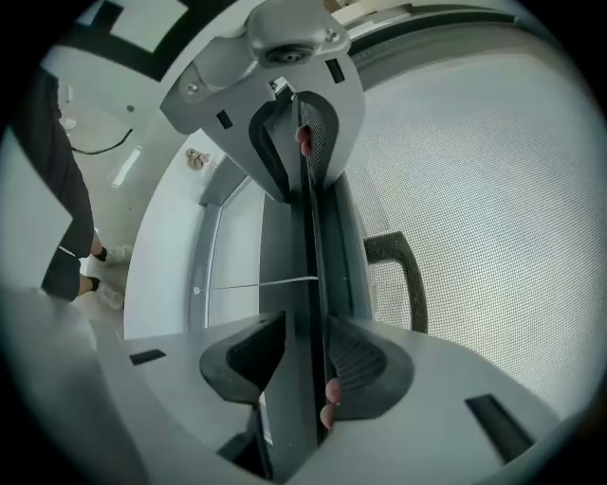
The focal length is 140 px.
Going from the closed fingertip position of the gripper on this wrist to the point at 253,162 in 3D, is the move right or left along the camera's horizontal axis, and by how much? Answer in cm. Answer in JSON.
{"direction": "left", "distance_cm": 3.3}

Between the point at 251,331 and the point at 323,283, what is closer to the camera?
the point at 251,331

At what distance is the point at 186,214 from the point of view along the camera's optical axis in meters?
0.572

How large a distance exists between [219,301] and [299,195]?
575mm

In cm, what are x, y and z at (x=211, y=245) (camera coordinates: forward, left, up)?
(61.1, 45.8, -1.2)

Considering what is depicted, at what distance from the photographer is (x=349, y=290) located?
109mm

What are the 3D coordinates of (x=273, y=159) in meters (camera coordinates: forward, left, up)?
(0.109, 0.028, 0.070)

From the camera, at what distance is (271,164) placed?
0.106 m

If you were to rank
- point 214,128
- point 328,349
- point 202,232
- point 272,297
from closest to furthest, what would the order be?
point 214,128
point 328,349
point 272,297
point 202,232

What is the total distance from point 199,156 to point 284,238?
0.886 m

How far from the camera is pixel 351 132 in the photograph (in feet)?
0.283

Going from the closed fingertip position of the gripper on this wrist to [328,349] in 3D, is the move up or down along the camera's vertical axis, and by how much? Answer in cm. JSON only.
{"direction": "down", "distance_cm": 3.3}

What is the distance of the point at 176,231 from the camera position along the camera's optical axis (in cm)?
53.4

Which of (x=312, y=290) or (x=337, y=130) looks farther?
(x=312, y=290)

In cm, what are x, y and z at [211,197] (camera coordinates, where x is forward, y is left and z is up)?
(59.4, 45.2, 21.9)

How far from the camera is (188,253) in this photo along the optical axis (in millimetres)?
557

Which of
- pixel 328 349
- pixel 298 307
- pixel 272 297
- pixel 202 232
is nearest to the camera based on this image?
pixel 328 349

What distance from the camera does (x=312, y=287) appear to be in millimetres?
117

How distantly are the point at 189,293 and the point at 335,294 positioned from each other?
0.715m

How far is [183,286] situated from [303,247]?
2.303ft

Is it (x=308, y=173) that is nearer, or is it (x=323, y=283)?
(x=323, y=283)

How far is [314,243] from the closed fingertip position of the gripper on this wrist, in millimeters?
58

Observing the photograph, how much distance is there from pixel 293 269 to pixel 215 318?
596 mm

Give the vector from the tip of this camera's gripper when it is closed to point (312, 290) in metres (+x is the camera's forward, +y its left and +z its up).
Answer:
(0.010, -0.012, 0.014)

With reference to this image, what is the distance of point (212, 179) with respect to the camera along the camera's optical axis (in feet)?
1.678

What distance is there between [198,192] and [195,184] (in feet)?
0.178

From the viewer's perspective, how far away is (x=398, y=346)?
4.8cm
